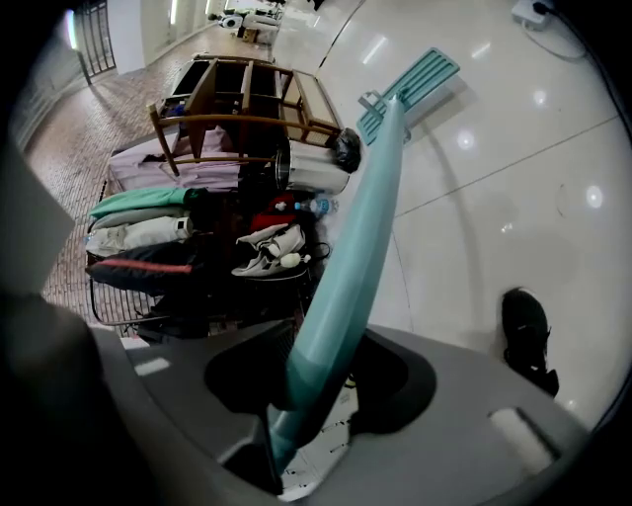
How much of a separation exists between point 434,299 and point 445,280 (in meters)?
0.072

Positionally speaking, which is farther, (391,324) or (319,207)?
(319,207)

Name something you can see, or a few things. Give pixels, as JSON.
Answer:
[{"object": "wooden rack", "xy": [248, 94]}, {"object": "wire rack", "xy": [110, 296]}]

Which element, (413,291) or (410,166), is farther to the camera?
(413,291)

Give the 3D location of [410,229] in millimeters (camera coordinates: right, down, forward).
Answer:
(288, -64, 417)

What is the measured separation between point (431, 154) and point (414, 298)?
0.439 m

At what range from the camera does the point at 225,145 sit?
0.691m

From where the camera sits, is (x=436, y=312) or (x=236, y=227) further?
(x=236, y=227)

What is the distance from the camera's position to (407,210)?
1.357 ft

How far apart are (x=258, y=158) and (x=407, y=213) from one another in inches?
26.83

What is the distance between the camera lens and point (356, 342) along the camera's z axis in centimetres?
7.3

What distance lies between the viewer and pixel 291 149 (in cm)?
49.6

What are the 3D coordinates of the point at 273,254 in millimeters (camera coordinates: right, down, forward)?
(-199, 18, 658)

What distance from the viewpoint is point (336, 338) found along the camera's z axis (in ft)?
0.229

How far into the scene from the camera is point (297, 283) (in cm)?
80.8

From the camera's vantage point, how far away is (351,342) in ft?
0.234

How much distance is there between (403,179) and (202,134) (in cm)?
92.4

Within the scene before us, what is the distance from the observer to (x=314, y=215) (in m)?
0.937
